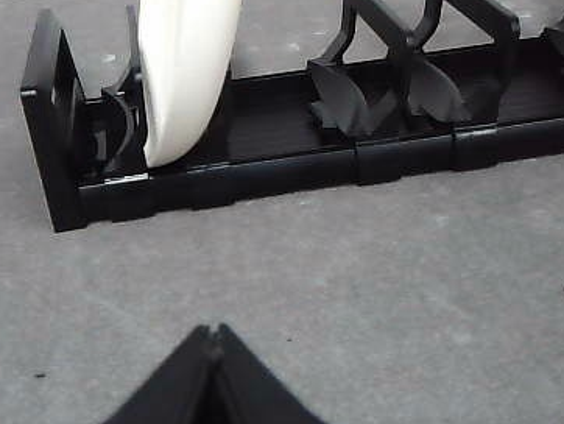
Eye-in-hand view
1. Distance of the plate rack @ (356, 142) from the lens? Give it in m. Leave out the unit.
0.375
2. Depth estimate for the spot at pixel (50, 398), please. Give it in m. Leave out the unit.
0.262
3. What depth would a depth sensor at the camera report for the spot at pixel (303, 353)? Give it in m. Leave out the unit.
0.280
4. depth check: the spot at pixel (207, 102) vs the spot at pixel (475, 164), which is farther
spot at pixel (475, 164)
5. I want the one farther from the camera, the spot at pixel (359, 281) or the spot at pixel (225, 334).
spot at pixel (359, 281)
